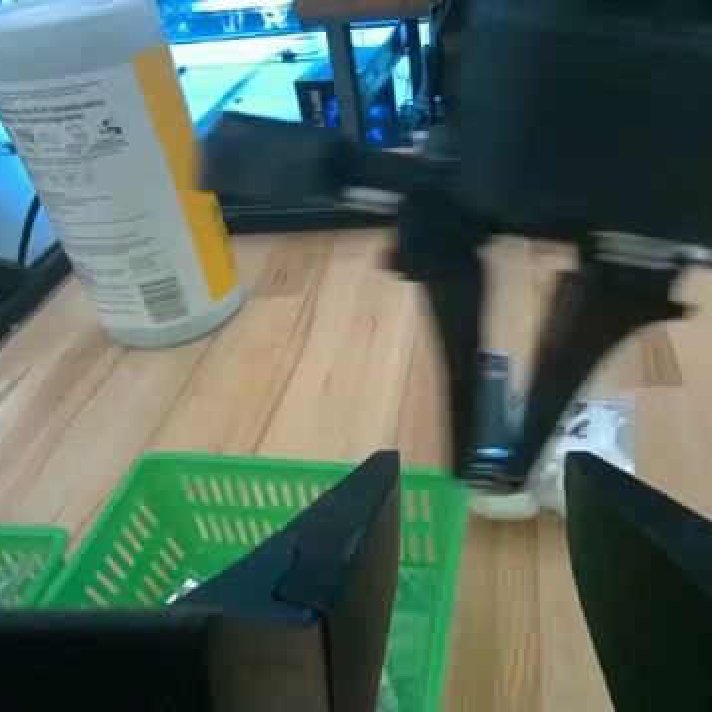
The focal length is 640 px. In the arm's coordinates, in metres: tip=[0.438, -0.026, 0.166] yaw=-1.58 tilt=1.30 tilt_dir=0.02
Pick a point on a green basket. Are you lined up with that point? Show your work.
Green basket: pixel (198, 505)
Spot straight below the gripper: below the image
Offset right in the image ≈ -0.136 m
Offset up in the image ≈ 0.126 m
Image right, in the arm's axes = (cos(yaw), sin(yaw)) = (cos(-1.58), sin(-1.58)) = (-0.009, -1.000)
Image up, in the arm's axes = (-sin(yaw), cos(yaw)) = (1.000, -0.009)
Move = offset right · image right + offset up · image up = -0.136 · (-0.009, -1.000) + 0.126 · (1.000, -0.009) = (0.127, 0.135) m
Goal = tip + move = (0.438, -0.026) + (0.127, 0.135) = (0.565, 0.109) m
Length of the move = √(0.127² + 0.135²) = 0.185 m
Lined up (within 0.02 m)? 0.185 ≥ 0.02, so no
